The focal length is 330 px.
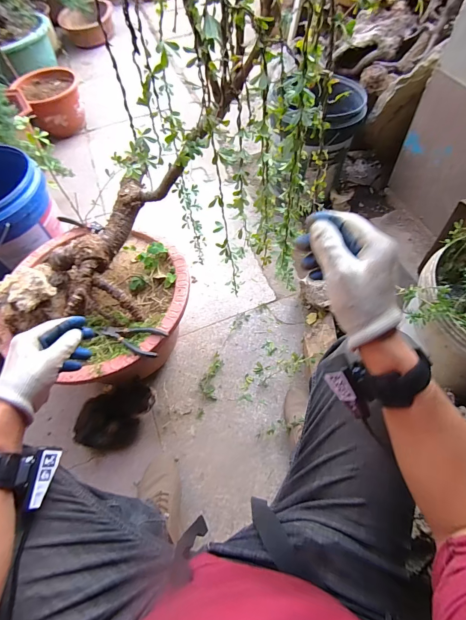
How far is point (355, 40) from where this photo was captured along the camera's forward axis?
1034 mm

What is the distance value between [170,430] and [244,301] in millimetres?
427

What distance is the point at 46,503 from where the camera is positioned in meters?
0.440

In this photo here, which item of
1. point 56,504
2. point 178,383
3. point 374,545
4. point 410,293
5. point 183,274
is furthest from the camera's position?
point 178,383

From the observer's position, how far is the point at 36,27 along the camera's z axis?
4.870ft

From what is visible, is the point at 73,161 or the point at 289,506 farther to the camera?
the point at 73,161

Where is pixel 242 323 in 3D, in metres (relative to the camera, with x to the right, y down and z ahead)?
(0.032, 0.038, 0.987)

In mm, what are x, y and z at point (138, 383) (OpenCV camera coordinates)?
(-229, 177, 808)

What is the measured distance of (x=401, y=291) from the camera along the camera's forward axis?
605 mm

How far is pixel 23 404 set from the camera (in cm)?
41.6

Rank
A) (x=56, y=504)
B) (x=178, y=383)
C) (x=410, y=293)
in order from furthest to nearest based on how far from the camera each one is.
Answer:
(x=178, y=383) > (x=410, y=293) > (x=56, y=504)

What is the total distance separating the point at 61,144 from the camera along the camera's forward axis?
1536 mm

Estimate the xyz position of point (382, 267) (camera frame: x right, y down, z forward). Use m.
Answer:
(0.141, -0.041, 0.302)

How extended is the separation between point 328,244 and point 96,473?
800 mm

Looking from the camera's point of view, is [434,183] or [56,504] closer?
[56,504]

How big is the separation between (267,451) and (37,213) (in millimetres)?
873

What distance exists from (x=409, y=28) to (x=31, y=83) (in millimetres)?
1540

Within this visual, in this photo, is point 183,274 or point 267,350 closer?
point 183,274

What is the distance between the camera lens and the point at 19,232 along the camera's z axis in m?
0.856

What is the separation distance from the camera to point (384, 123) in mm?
1063

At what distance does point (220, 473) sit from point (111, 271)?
22.00 inches

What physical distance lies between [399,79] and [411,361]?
1.041 metres

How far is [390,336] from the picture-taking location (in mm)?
313
